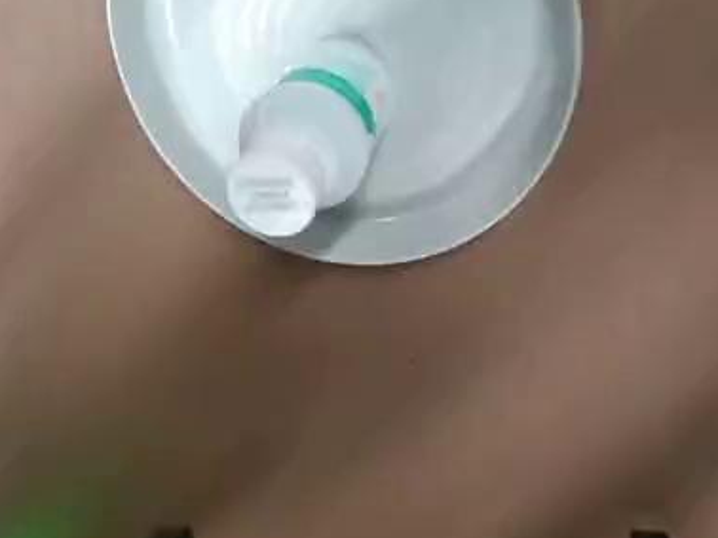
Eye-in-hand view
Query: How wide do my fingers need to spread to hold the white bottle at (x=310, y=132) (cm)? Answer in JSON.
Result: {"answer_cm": 4.3}
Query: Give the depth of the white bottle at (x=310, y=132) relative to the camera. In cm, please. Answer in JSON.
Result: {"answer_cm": 23.5}
